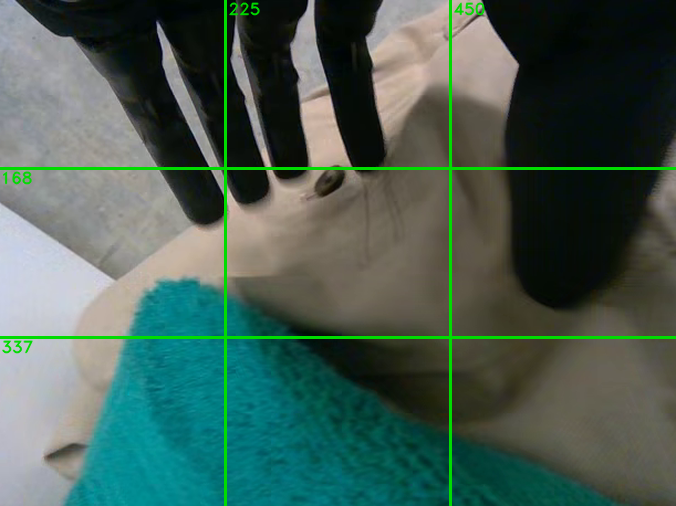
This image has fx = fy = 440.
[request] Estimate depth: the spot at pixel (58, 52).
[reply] 441 mm
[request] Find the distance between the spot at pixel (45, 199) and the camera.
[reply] 467 mm
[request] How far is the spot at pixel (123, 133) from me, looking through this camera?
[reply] 475 mm
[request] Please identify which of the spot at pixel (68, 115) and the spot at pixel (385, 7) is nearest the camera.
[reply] the spot at pixel (68, 115)
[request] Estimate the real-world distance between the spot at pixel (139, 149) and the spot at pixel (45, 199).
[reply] 111 mm
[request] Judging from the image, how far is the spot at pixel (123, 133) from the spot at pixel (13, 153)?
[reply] 107 mm
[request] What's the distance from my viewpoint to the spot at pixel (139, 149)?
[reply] 483 mm
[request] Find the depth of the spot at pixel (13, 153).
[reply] 449 mm
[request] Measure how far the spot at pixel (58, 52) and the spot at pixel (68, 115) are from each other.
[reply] 61 mm
